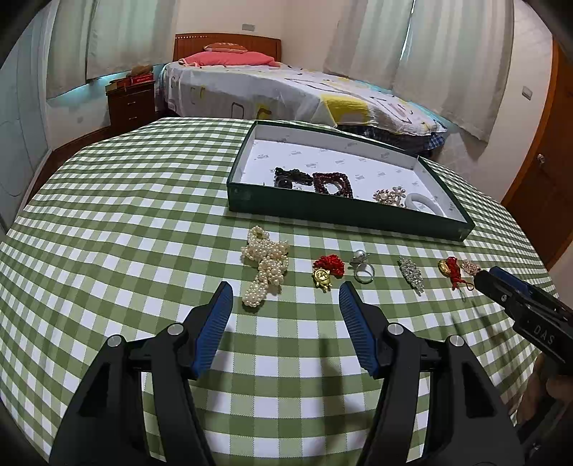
The distance from the camera to the point at (248, 279) is 17 cm.
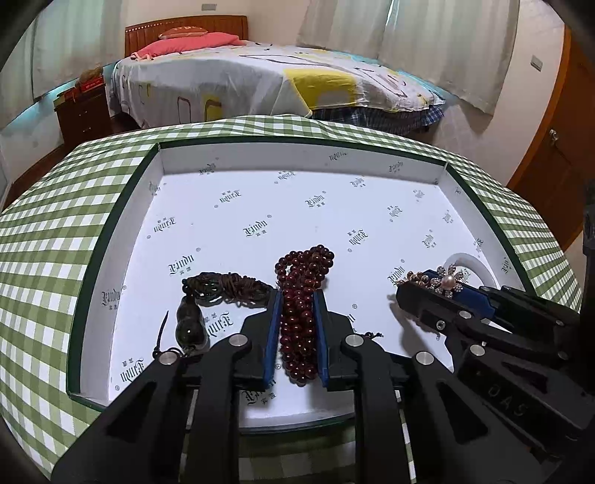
The distance from the camera to the point at (275, 66) is 35 cm.
